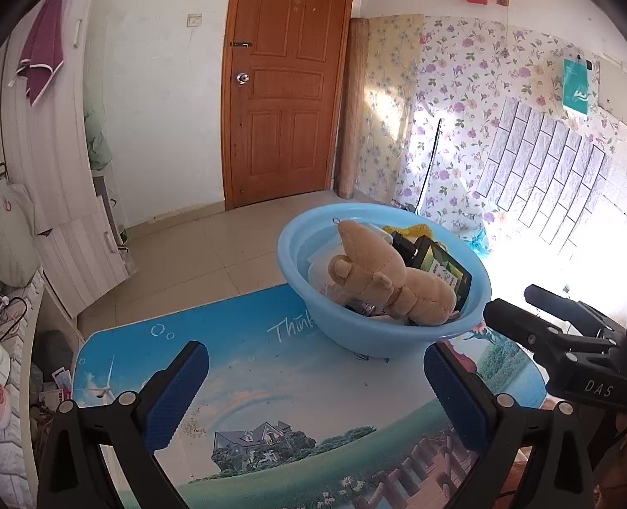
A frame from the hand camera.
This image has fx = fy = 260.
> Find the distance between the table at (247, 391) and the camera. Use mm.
about 229 mm
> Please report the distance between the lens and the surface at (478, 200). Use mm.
about 1219 mm
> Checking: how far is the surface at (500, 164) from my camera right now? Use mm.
about 1037 mm
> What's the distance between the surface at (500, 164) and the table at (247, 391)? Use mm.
about 1469 mm
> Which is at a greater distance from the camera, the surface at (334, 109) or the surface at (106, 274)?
the surface at (334, 109)
